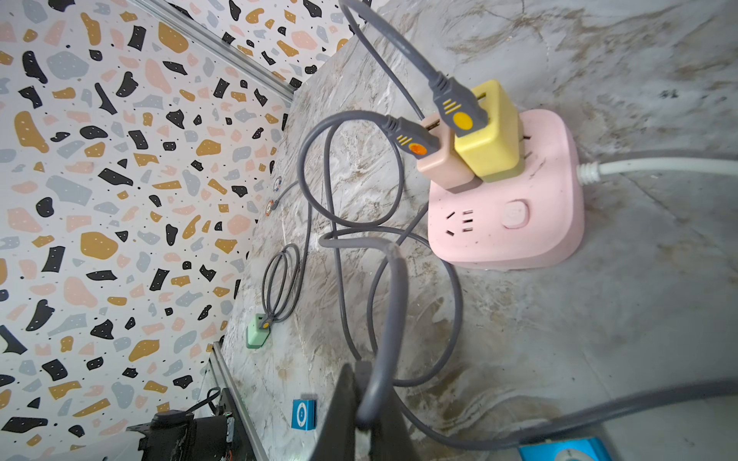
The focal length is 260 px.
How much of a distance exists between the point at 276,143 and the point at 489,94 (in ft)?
2.528

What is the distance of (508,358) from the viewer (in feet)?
0.559

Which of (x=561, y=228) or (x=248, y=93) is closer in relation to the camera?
(x=561, y=228)

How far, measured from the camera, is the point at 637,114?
0.506 feet

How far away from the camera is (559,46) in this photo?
201 mm

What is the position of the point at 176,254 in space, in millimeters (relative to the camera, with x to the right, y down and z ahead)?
(-485, 62, 670)

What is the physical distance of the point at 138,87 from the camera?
61.7 cm

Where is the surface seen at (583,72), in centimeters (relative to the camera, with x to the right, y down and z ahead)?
(15.6, -10.3, 18.3)

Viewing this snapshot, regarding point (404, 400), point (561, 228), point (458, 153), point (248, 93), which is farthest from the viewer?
point (248, 93)

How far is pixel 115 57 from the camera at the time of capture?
59.2 cm

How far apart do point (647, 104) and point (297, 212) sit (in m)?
0.470

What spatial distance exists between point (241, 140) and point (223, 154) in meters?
0.065

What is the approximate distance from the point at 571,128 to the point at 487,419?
192 mm

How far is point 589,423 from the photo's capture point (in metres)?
0.134

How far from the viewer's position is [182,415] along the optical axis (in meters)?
0.418

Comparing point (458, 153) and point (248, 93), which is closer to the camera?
point (458, 153)

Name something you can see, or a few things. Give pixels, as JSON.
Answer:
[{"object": "cable", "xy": [393, 304]}]

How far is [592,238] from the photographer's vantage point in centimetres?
15.4
